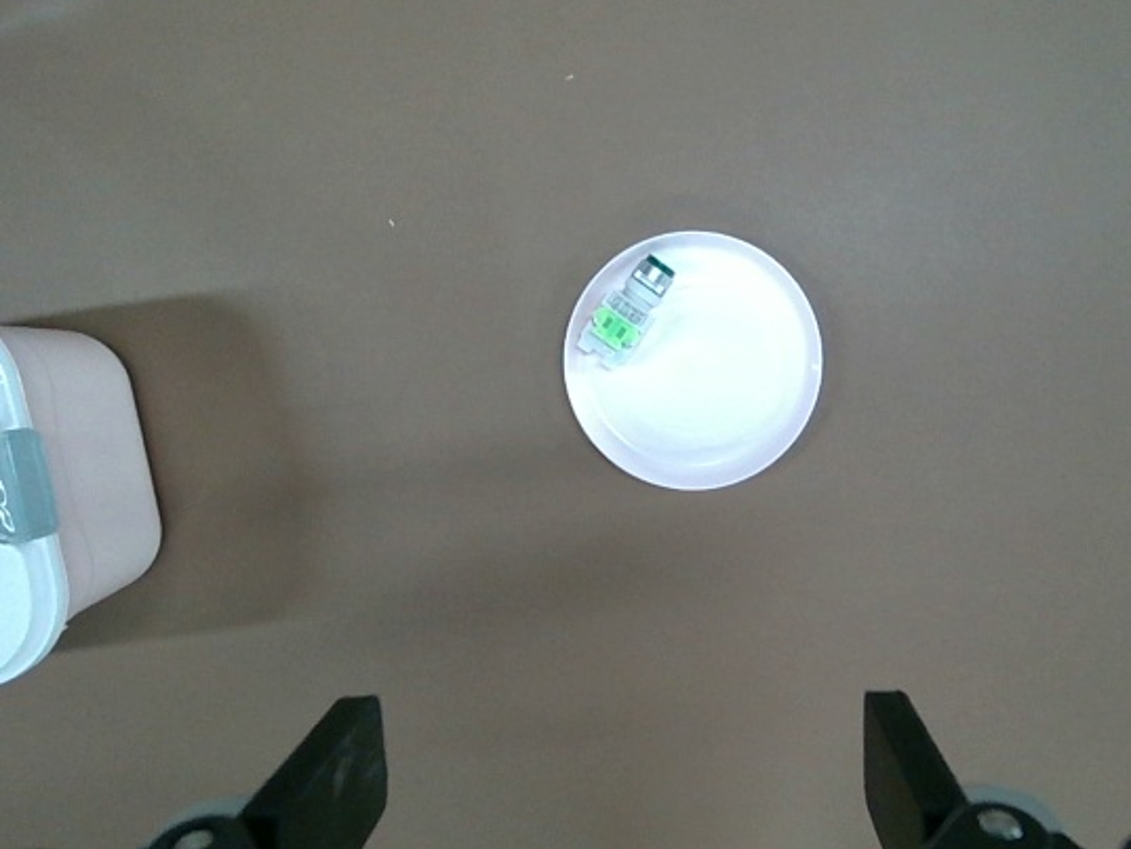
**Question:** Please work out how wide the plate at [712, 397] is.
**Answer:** 18 centimeters

